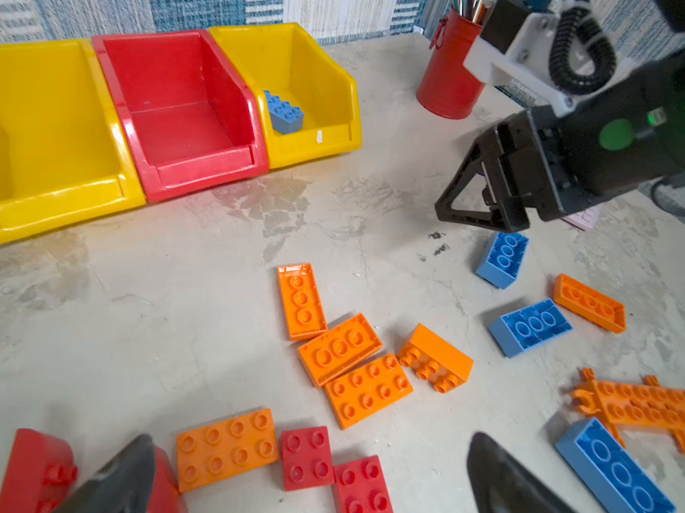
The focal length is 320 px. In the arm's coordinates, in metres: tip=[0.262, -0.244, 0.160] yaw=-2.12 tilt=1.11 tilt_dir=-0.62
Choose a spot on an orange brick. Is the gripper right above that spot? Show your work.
Orange brick: at (333, 352)
Going straight down, the gripper lands at: (276, 487)
Offset right in the image ≈ 0.040 m
Offset up in the image ≈ 0.084 m
Image right, in the arm's axes = (cos(yaw), sin(yaw)) = (cos(-2.12), sin(-2.12)) = (-0.522, -0.853)
Image up, in the arm's axes = (-sin(yaw), cos(yaw)) = (0.853, -0.522)
Move = offset right × image right + offset up × image up = 0.040 × (-0.522, -0.853) + 0.084 × (0.853, -0.522) = (0.051, -0.078) m
Goal = tip + move = (0.262, -0.244) + (0.051, -0.078) = (0.313, -0.322) m
Distance to move = √(0.051² + (-0.078)²) = 0.093 m
Lined up (within 0.02 m)? 0.093 ≥ 0.02, so no
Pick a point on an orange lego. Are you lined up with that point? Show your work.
Orange lego: at (222, 449)
Going straight down, the gripper lands at: (276, 487)
Offset right in the image ≈ -0.038 m
Offset up in the image ≈ 0.019 m
Image right, in the arm's axes = (cos(yaw), sin(yaw)) = (cos(-2.12), sin(-2.12)) = (-0.522, -0.853)
Image up, in the arm's axes = (-sin(yaw), cos(yaw)) = (0.853, -0.522)
Move = offset right × image right + offset up × image up = -0.038 × (-0.522, -0.853) + 0.019 × (0.853, -0.522) = (0.036, 0.022) m
Goal = tip + move = (0.262, -0.244) + (0.036, 0.022) = (0.298, -0.222) m
Distance to move = √(0.036² + 0.022²) = 0.042 m
Lined up (within 0.02 m)? 0.042 ≥ 0.02, so no
